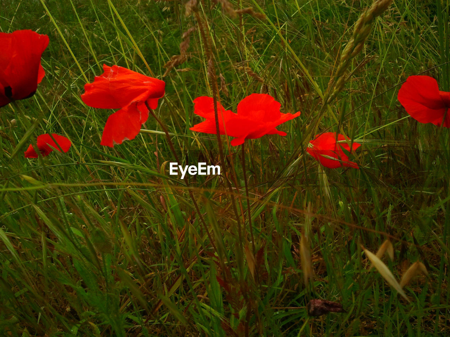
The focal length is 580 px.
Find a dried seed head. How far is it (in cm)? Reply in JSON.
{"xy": [306, 259], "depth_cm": 33.8}
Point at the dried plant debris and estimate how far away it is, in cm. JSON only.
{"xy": [323, 307], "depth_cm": 37.5}
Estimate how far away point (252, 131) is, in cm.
43.9
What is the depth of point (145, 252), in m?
0.560
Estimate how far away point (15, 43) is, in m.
0.431
